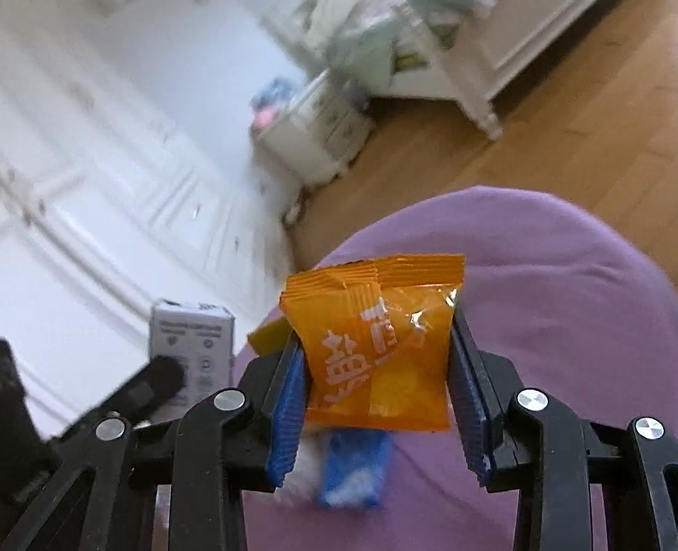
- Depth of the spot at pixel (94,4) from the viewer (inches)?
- Around 77.2 inches.
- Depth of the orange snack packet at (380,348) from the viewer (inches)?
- Around 4.5 inches.
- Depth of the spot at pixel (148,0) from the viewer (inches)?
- Around 87.8 inches.
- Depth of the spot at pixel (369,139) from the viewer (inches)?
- Around 108.0 inches.
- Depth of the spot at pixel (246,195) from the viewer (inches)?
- Around 94.2 inches.
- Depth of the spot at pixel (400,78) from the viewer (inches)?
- Around 78.3 inches.
